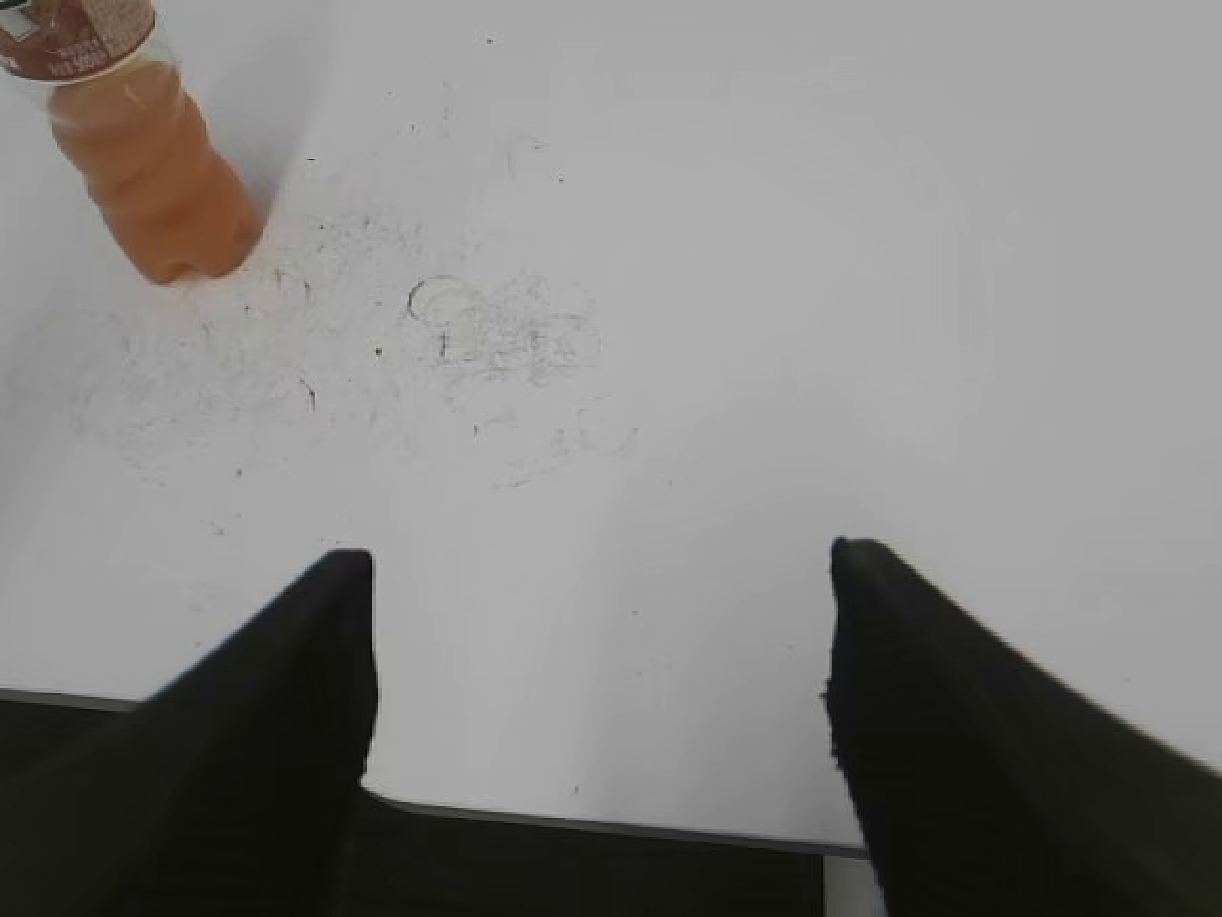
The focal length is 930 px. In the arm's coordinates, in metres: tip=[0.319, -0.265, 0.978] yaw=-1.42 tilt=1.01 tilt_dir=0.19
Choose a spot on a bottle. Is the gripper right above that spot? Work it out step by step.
Bottle: at (96, 58)
Spot straight below the gripper: (638, 872)
Gap right in the picture ≈ -0.183 m
Gap up in the picture ≈ 0.250 m
Picture right, in the arm's axes = (cos(yaw), sin(yaw)) = (cos(-1.42), sin(-1.42)) = (0.150, -0.989)
Picture up, in the arm's axes = (-sin(yaw), cos(yaw)) = (0.989, 0.150)
Move = gap right * picture right + gap up * picture up = -0.183 * (0.150, -0.989) + 0.250 * (0.989, 0.150) = (0.220, 0.218) m
New position = tip + move = (0.319, -0.265) + (0.220, 0.218) = (0.539, -0.047) m
Distance to move = sqrt(0.220^2 + 0.218^2) = 0.310 m
Lined up (within 0.02 m)? 0.310 >= 0.02, so no
